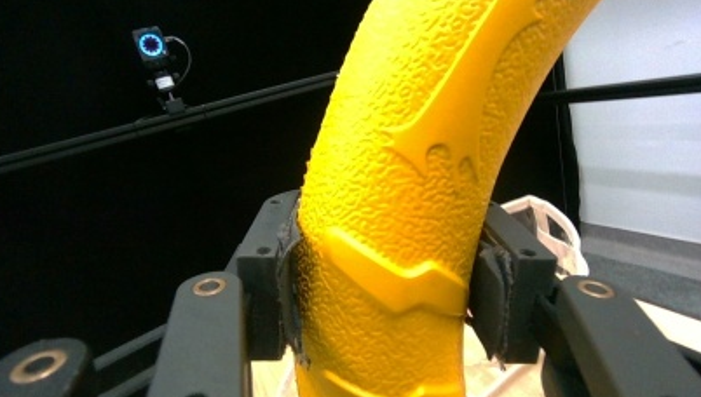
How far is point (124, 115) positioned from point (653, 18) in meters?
1.64

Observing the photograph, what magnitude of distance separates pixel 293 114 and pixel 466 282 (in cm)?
116.5

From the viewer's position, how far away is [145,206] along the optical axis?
41.93 inches

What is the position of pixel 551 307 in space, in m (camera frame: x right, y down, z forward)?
(0.038, 0.021, 0.072)

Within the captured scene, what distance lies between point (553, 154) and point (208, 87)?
1.16 metres

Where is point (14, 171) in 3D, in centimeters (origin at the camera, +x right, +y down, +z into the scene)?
(-80.6, -6.5, 89.4)

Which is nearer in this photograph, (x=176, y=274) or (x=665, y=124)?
(x=176, y=274)

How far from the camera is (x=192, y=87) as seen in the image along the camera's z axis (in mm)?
1065

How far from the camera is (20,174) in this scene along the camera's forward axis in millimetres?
918

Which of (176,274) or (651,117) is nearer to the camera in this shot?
(176,274)

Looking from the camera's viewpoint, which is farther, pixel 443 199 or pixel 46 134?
pixel 46 134

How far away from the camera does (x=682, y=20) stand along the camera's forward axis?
1176 mm

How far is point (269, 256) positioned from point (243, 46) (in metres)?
1.18

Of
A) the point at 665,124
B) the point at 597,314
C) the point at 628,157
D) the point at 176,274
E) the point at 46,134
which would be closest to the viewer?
the point at 597,314

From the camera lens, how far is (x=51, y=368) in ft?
0.17

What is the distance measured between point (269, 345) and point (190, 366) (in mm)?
25

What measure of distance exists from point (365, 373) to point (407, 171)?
42mm

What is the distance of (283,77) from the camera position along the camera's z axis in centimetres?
117.4

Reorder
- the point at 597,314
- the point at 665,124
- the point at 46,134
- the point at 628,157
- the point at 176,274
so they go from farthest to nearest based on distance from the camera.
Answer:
the point at 628,157 > the point at 665,124 > the point at 176,274 > the point at 46,134 > the point at 597,314

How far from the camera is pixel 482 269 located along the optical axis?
0.08 m

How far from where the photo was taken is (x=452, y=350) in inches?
3.22

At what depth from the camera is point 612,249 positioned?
5.144ft

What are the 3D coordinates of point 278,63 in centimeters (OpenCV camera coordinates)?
(-22.3, -41.6, 116.3)
